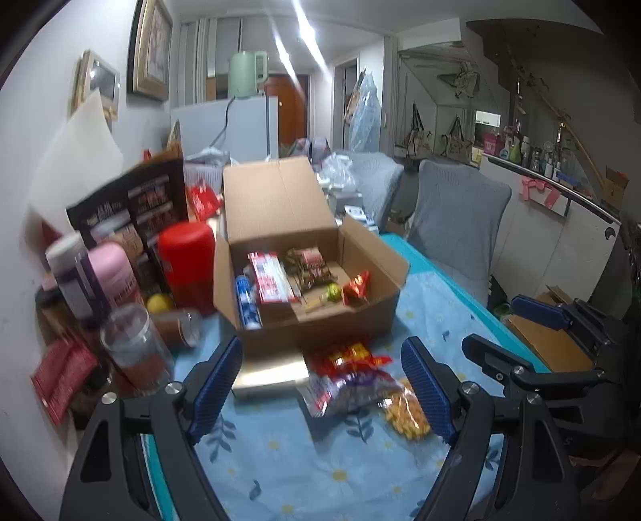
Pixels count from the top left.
### For this image, determine the depth of the point at [134, 144]. I need it in centimeters.
58.9

### Depth estimate for the point at [238, 150], please. I need it in centimeters.
100.2

### Tell me the distance between the point at [238, 150] and the point at [134, 144]. I need it in centimeters.
50.9

### Please tell me the depth of the point at [285, 160] as seen from the camera. I need it in centimeters.
60.7

### Could you estimate how far the point at [339, 333] is from the camera? I need it in centimeters.
32.8

